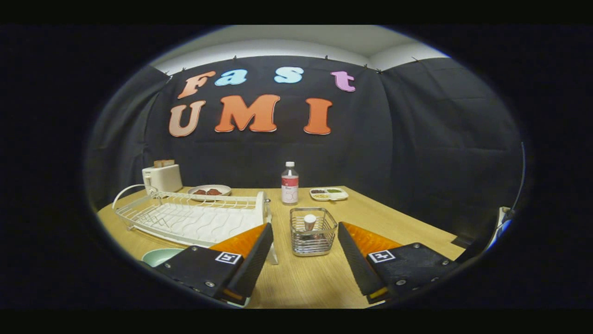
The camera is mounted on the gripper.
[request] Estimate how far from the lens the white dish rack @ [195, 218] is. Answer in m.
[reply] 0.326 metres.
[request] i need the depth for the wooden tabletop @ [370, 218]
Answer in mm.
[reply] 415 millimetres.
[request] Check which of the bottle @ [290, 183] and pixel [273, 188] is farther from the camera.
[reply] Pixel [273, 188].
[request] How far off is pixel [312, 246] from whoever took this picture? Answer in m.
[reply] 0.249 metres.
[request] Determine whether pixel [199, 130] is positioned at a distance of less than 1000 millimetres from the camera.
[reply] Yes.
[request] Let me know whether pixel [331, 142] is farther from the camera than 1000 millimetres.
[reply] No.
